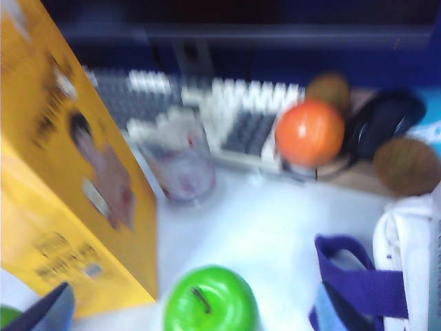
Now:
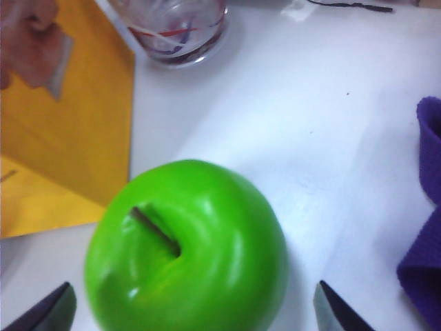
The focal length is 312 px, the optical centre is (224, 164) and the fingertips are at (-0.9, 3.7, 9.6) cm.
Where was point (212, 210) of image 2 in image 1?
[226, 289]
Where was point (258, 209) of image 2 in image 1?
[246, 289]
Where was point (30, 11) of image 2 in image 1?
[123, 186]
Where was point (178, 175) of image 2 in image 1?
[209, 273]
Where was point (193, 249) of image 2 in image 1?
[218, 307]
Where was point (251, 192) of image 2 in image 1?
[242, 281]
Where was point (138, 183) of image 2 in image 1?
[188, 277]
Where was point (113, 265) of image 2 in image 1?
[180, 317]
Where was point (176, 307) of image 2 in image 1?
out of view
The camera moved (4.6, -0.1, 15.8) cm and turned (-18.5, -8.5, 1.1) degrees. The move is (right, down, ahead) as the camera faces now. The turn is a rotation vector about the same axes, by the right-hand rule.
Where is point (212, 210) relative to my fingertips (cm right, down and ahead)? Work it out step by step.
In image 1: (226, 289)
Lens distortion: small
With the camera's turn undone = (226, 289) rotated by (18.5, 8.5, -1.1) degrees = (273, 182)
Shift in x = 273 − 212 = 61 px
Pixels from centre = 273 − 224 = 49 px
Depth = (focal length × move right − pixels from centre × move ahead) ÷ shift = (312 × 4.6 − 49 × 15.8) ÷ 61 = (1435.2 − 774.2) ÷ 61 = 661 ÷ 61 = 10.8 cm
Right of the camera = (x − centre x) × depth ÷ focal length = (212 − 224) × 10.8 ÷ 312 = -0.4 cm
Down from the camera = (y − centre y) × depth ÷ focal length = (210 − 164) × 10.8 ÷ 312 = 1.6 cm
Offset = (right, down, depth) − fingertips = (-0.4, 1.6, 10.8) − (-0.9, 3.7, 9.6) = (0.5, -2.1, 1.2) cm
Between the fingers? no
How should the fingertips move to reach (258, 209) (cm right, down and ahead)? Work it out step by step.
In image 1: (246, 289)
Lens distortion: small
With the camera's turn undone = (246, 289) rotated by (18.5, 8.5, -1.1) degrees = (292, 183)
Shift in x = 292 − 258 = 34 px
Pixels from centre = 292 − 224 = 68 px
Depth = (focal length × move right − pixels from centre × move ahead) ÷ shift = (312 × 4.6 − 68 × 15.8) ÷ 34 = (1435.2 − 1074.4) ÷ 34 = 360.8 ÷ 34 = 10.6 cm
Right of the camera = (x − centre x) × depth ÷ focal length = (258 − 224) × 10.6 ÷ 312 = 1.2 cm
Down from the camera = (y − centre y) × depth ÷ focal length = (209 − 164) × 10.6 ÷ 312 = 1.5 cm
Offset = (right, down, depth) − fingertips = (1.2, 1.5, 10.6) − (-0.9, 3.7, 9.6) = (2.1, -2.2, 1.0) cm
Between the fingers? no
